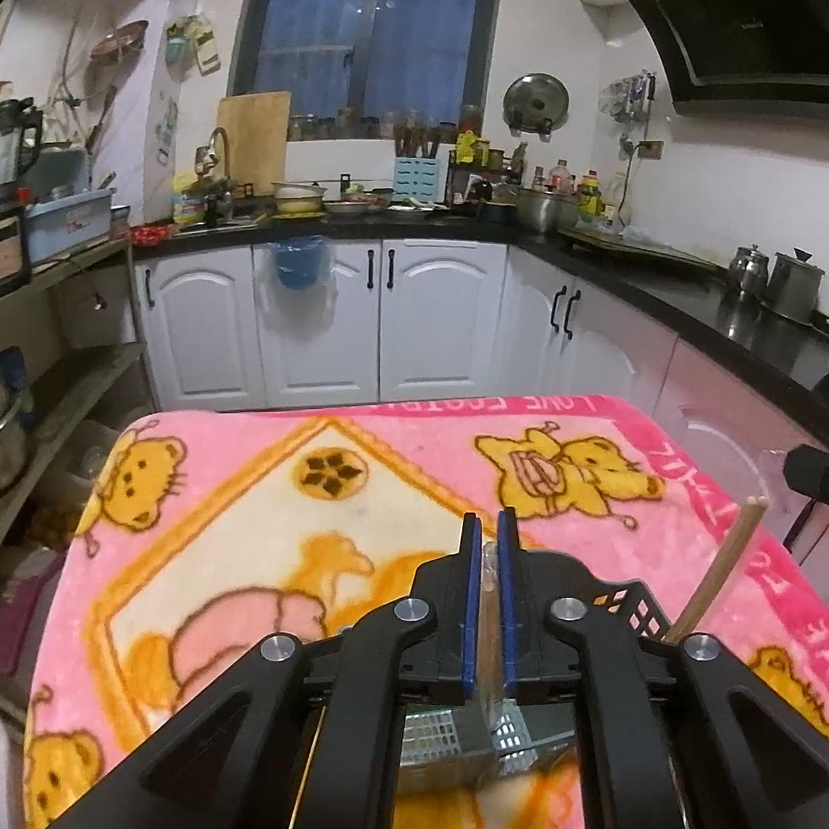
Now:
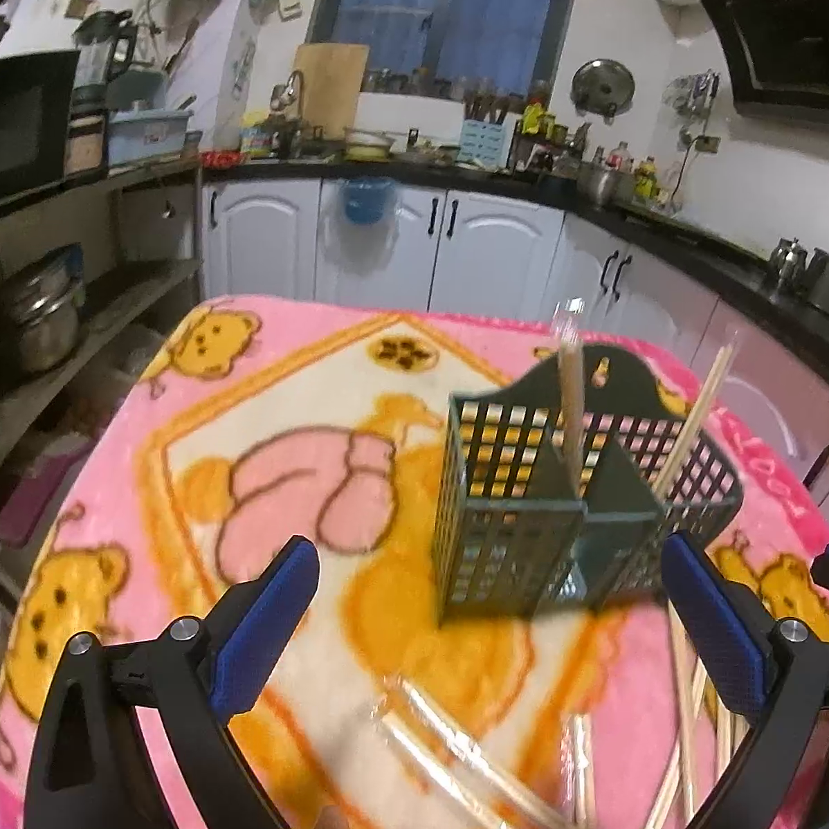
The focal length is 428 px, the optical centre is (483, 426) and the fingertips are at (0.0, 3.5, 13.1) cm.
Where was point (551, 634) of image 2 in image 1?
[498, 802]
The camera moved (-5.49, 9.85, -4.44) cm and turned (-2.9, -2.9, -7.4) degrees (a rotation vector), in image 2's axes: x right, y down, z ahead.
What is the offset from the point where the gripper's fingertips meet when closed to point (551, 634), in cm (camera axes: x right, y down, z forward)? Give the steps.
Match in image 1: (498, 802)
Lens distortion: too large to triangulate
Depth by eye ≈ 25.3 cm
Right of the camera ≈ 4.4 cm
Down from the camera ≈ 13.6 cm
Offset = (right, down, depth) - fingertips = (4.4, 13.6, 25.3) - (0.0, 3.5, 13.1) = (4.4, 10.1, 12.2) cm
Between the fingers? no
